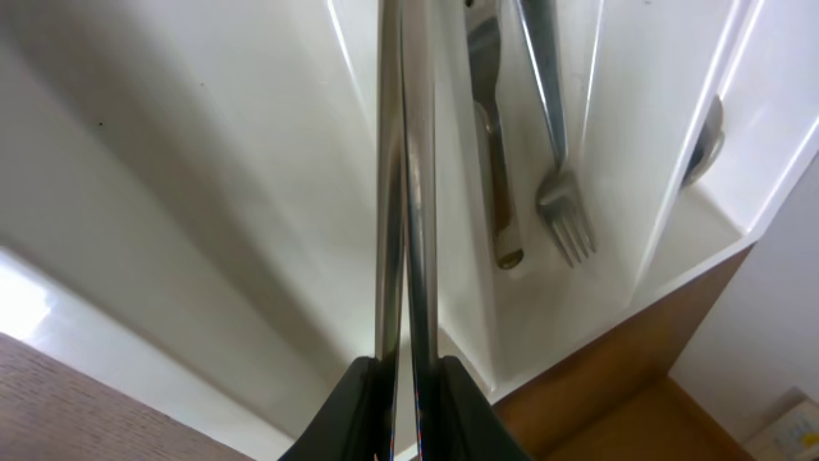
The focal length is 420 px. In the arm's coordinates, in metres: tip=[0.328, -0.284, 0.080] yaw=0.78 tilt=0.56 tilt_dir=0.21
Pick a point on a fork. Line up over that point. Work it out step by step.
Fork: at (558, 202)
Where the gripper would land: (298, 180)
Error right in the image ≈ 0.133 m
Error up in the image ≈ -0.053 m
Image right, in the arm's axes = (cos(yaw), sin(yaw)) = (cos(0.78), sin(0.78)) = (0.711, 0.703)
Image up, in the arm's axes = (-sin(yaw), cos(yaw)) = (-0.703, 0.711)
Move = error right × image right + error up × image up = 0.133 × (0.711, 0.703) + (-0.053) × (-0.703, 0.711) = (0.132, 0.056) m
New position = tip + move = (0.328, -0.284) + (0.132, 0.056) = (0.460, -0.228) m
Distance to move = √(0.132² + 0.056²) = 0.143 m
Already lined up (within 0.02 m)? 0.143 ≥ 0.02, so no
